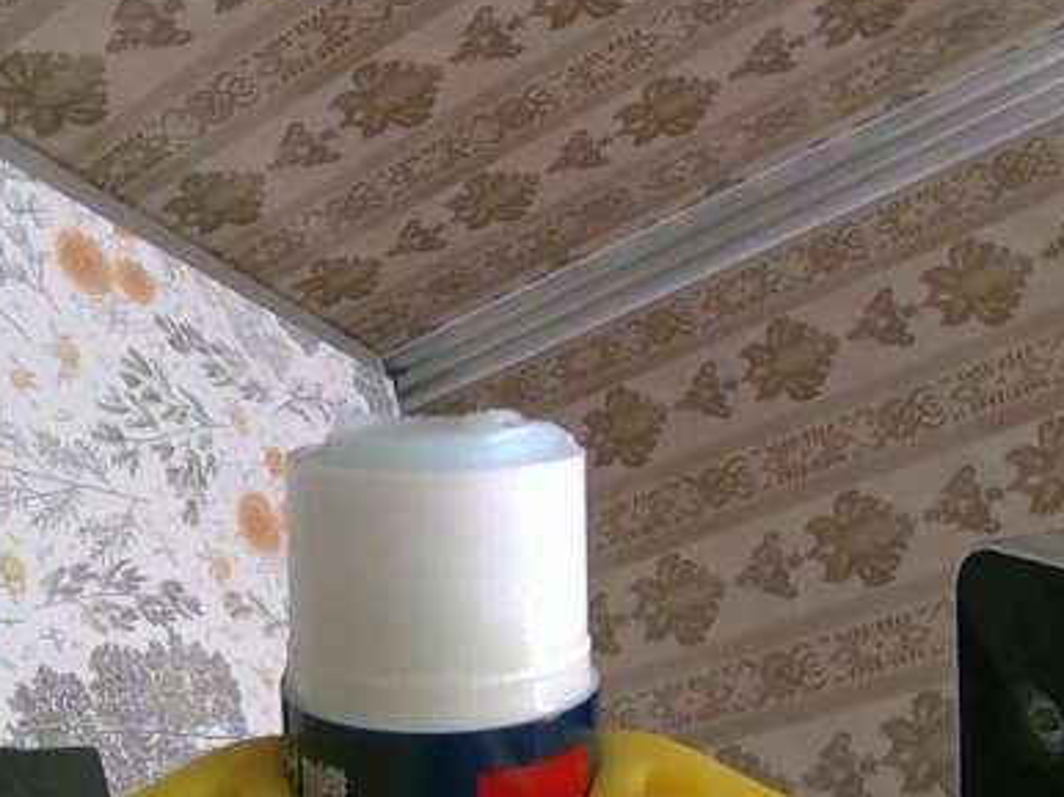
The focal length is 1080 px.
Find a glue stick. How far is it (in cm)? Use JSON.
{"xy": [439, 685], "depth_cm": 7.4}
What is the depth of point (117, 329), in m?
0.599
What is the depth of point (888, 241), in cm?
78.2
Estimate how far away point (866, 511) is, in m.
0.737
